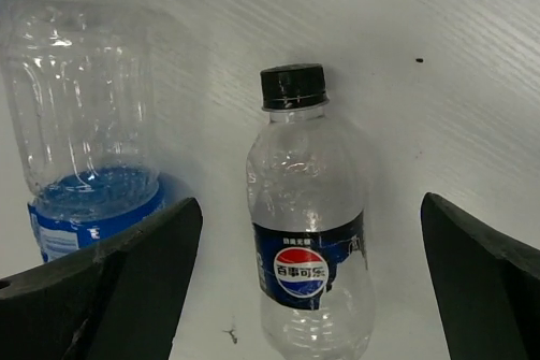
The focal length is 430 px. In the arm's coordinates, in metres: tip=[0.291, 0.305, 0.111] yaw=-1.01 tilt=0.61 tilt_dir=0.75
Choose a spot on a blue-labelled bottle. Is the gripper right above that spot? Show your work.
Blue-labelled bottle: at (82, 146)
Going straight down, the gripper lands at: (329, 160)
Error right in the picture ≈ -0.118 m
Error up in the picture ≈ 0.007 m
Picture right, in the arm's axes = (cos(yaw), sin(yaw)) = (cos(-1.01), sin(-1.01)) = (0.532, -0.847)
Picture up, in the arm's axes = (-sin(yaw), cos(yaw)) = (0.847, 0.532)
Move = error right · picture right + error up · picture up = -0.118 · (0.532, -0.847) + 0.007 · (0.847, 0.532) = (-0.057, 0.104) m
Goal = tip + move = (0.291, 0.305) + (-0.057, 0.104) = (0.234, 0.409) m
Distance to move = √((-0.057)² + 0.104²) = 0.119 m
Lined up (within 0.02 m)? 0.119 ≥ 0.02, so no
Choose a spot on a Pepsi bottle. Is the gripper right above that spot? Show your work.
Pepsi bottle: at (307, 242)
Going straight down, the gripper lands at: (329, 160)
Error right in the picture ≈ -0.009 m
Error up in the picture ≈ -0.035 m
Picture right, in the arm's axes = (cos(yaw), sin(yaw)) = (cos(-1.01), sin(-1.01)) = (0.532, -0.847)
Picture up, in the arm's axes = (-sin(yaw), cos(yaw)) = (0.847, 0.532)
Move = error right · picture right + error up · picture up = -0.009 · (0.532, -0.847) + (-0.035) · (0.847, 0.532) = (-0.034, -0.011) m
Goal = tip + move = (0.291, 0.305) + (-0.034, -0.011) = (0.257, 0.294) m
Distance to move = √((-0.034)² + (-0.011)²) = 0.036 m
Lined up (within 0.02 m)? 0.036 ≥ 0.02, so no
